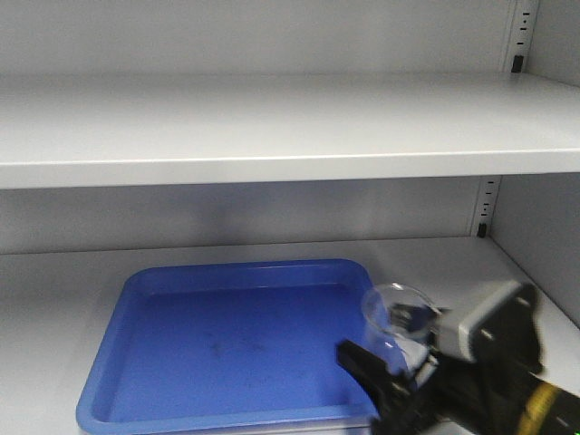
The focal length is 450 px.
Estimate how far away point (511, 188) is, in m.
0.709
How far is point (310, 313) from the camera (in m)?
0.590
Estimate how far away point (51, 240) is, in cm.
73.0
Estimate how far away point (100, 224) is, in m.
0.730
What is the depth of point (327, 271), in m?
0.640
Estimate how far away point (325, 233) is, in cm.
77.2
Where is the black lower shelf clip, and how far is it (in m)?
(482, 227), 0.781 m
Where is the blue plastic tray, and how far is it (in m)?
(252, 345), 0.538 m
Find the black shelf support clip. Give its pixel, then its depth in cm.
(518, 61), 65.6 cm
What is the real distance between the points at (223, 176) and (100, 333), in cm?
35.3
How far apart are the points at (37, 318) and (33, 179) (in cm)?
35.0
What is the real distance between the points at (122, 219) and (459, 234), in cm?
57.7
